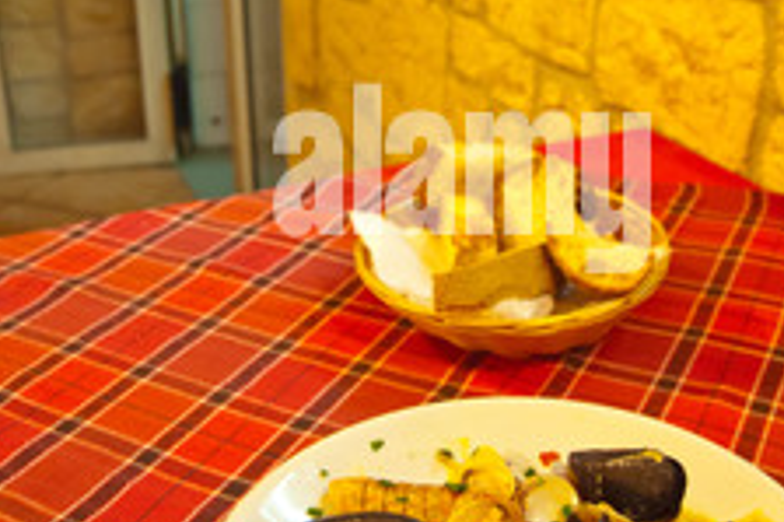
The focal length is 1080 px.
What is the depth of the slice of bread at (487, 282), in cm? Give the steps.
Opposite edges: (434, 285), (552, 268)
Real size: about 9.8 cm
Apparent size = sqrt((552 - 434)^2 + (285 - 268)^2) = 119 px
Distance from the camera = focal length * real size / apparent size = 1080 * 9.8 / 119 = 88.9 cm
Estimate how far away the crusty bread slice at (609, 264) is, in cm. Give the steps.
Opposite edges: (547, 249), (656, 257)
Real size: about 9.1 cm
Apparent size = sqrt((656 - 547)^2 + (257 - 249)^2) = 109 px
Distance from the camera = focal length * real size / apparent size = 1080 * 9.1 / 109 = 90.2 cm
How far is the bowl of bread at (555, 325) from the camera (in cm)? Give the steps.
Opposite edges: (359, 281), (671, 256)
Real size: about 26.8 cm
Apparent size = sqrt((671 - 359)^2 + (281 - 256)^2) = 313 px
Distance from the camera = focal length * real size / apparent size = 1080 * 26.8 / 313 = 92.5 cm
